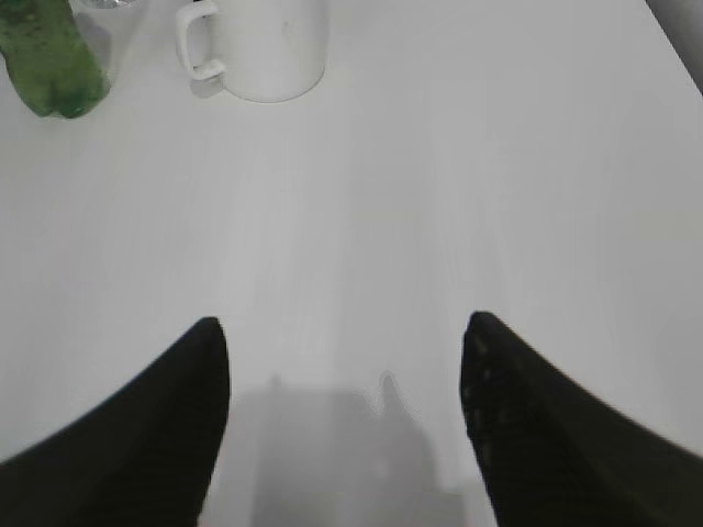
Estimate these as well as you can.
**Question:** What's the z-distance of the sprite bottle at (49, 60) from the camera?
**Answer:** 37.0 cm

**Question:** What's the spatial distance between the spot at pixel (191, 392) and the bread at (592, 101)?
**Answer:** not visible

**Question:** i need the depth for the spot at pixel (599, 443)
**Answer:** 7.2 cm

